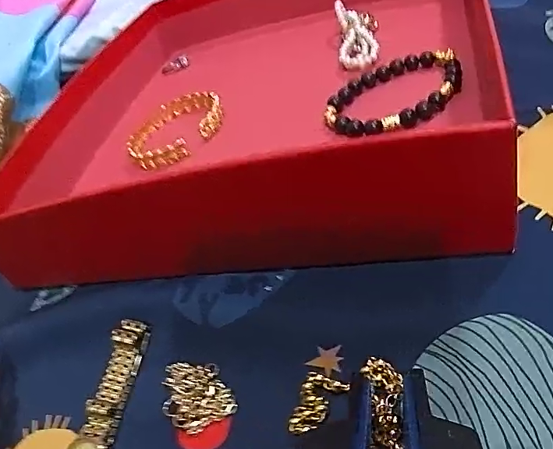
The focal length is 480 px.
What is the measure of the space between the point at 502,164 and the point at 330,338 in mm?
73

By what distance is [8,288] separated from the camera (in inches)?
9.65

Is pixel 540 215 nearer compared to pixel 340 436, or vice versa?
pixel 340 436

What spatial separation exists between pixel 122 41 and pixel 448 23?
0.226 metres

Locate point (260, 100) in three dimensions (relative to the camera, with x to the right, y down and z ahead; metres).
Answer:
(-0.011, -0.070, 0.267)

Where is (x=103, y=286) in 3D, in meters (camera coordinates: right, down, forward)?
(-0.079, 0.026, 0.206)

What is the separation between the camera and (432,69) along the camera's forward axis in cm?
22.9

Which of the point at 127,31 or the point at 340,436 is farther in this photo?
the point at 127,31

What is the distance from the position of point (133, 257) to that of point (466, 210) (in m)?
0.124

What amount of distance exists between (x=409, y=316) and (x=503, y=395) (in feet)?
0.125

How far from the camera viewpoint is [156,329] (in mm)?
177

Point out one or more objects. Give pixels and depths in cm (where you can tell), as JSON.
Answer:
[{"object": "gold chain bracelet", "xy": [385, 417]}, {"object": "gold watch", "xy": [104, 417], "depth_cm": 16.0}, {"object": "red tray", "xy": [260, 238], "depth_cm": 15.8}]

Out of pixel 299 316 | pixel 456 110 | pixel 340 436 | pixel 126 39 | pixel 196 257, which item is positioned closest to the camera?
pixel 340 436

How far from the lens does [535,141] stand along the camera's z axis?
16.9 cm

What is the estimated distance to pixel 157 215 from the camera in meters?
0.160

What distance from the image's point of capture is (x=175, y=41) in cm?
37.6

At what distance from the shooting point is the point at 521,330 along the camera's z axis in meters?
0.121

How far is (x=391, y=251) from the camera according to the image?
0.150m
